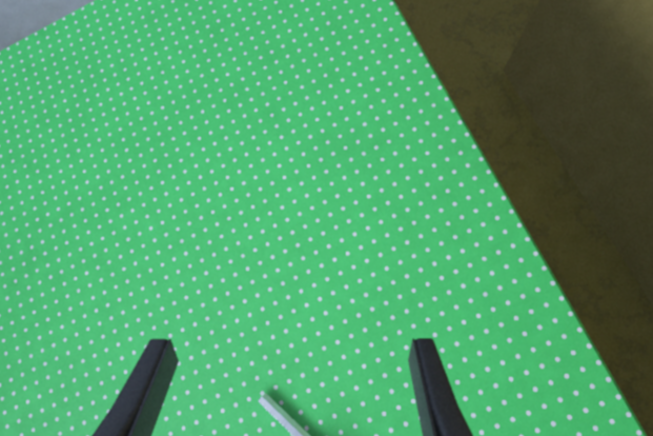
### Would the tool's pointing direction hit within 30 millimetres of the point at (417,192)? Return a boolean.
False

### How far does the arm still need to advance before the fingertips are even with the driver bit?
39 millimetres

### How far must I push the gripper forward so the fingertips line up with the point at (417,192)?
128 millimetres

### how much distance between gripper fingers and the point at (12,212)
291 millimetres

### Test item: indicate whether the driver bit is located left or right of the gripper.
Left

